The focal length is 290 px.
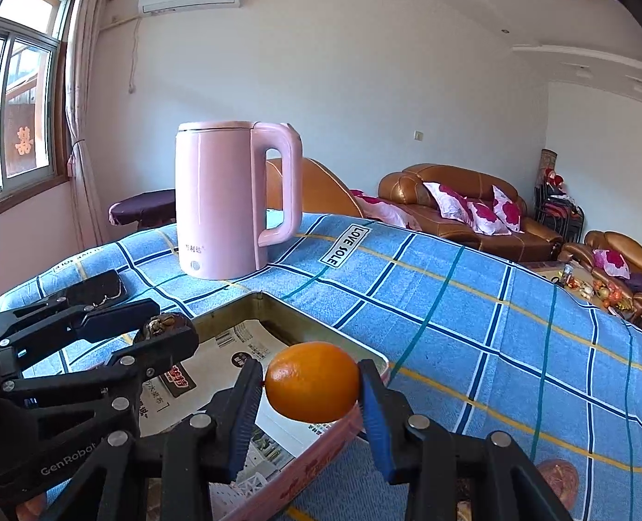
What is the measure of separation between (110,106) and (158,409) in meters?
2.40

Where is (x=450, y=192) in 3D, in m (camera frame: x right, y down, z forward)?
(1.063, -0.583, 2.131)

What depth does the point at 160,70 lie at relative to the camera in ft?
5.14

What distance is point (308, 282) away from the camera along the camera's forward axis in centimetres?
37.2

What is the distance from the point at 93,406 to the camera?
6.8 centimetres

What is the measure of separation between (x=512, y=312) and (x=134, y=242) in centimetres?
56.4

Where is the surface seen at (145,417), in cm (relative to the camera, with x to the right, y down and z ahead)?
(-13.4, 11.7, 16.3)

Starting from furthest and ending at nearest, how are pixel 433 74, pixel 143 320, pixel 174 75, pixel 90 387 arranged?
pixel 433 74 → pixel 174 75 → pixel 143 320 → pixel 90 387

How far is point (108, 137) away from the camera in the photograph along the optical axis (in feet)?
5.28

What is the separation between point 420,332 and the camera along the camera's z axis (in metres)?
0.29

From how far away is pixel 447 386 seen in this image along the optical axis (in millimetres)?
220

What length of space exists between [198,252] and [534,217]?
13.761 ft

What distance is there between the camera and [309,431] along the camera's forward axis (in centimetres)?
17.7

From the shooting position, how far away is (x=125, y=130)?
1.65 m

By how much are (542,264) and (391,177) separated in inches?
69.33

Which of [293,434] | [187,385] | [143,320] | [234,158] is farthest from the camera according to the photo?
[234,158]

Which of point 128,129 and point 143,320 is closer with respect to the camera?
point 143,320

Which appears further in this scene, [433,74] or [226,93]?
[433,74]

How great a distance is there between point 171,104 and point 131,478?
7.758ft

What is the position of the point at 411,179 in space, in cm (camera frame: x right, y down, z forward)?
(78.6, -71.8, 232.4)

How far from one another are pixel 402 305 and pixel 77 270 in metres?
0.47

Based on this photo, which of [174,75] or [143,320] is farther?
[174,75]

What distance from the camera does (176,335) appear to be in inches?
5.17
